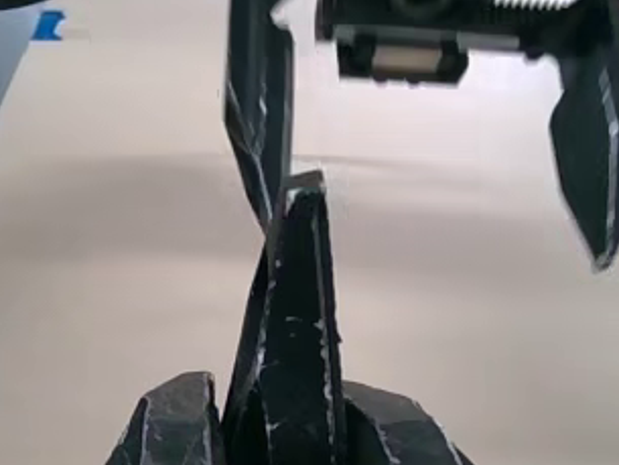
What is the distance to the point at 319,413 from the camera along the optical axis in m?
0.077

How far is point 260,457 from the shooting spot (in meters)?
0.077

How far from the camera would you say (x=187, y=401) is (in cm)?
7.6

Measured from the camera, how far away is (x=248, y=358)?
8.2cm

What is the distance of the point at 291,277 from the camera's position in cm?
8.3

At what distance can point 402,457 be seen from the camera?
7.0 cm

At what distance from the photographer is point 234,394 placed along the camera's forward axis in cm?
8.3

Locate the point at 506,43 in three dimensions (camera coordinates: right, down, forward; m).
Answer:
(0.051, -0.049, 0.219)

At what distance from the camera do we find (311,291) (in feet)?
0.271

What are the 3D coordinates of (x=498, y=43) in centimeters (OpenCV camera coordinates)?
(4.8, -4.9, 21.7)

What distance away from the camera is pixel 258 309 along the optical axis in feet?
0.274
